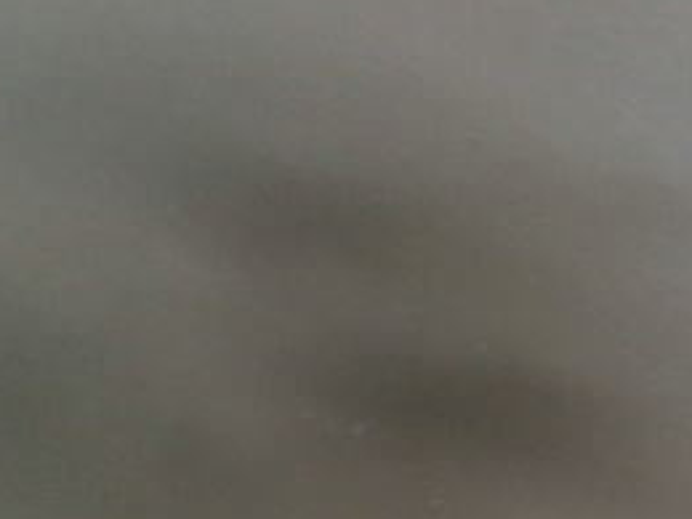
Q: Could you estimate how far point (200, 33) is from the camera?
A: 0.298 metres.
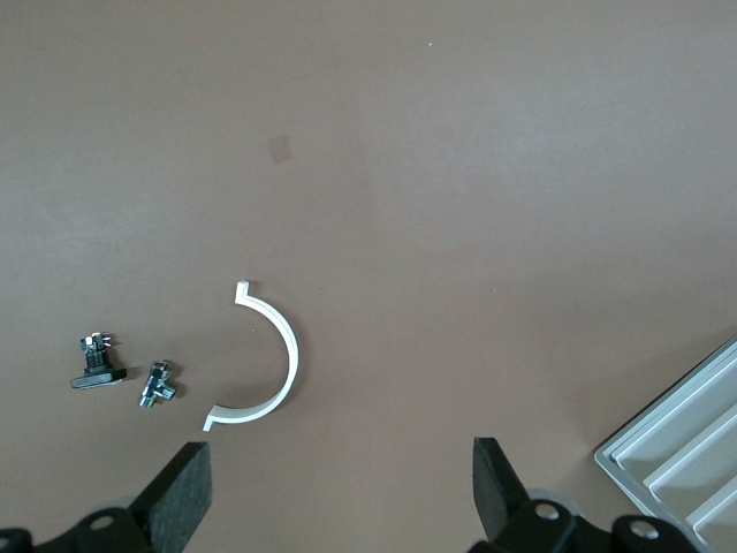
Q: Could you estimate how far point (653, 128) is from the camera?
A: 0.538 metres.
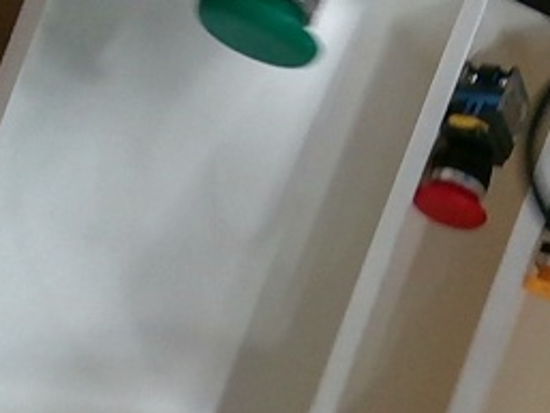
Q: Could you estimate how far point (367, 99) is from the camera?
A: 0.458 metres.
